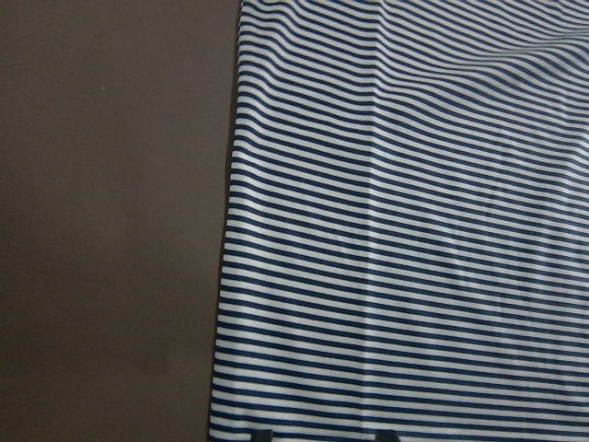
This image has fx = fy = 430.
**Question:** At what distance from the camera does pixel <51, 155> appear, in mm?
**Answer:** 209 millimetres

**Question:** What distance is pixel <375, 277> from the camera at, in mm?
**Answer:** 246 millimetres

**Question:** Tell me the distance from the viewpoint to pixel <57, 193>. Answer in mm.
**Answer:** 207 millimetres

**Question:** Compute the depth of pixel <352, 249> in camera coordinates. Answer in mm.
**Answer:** 245 millimetres

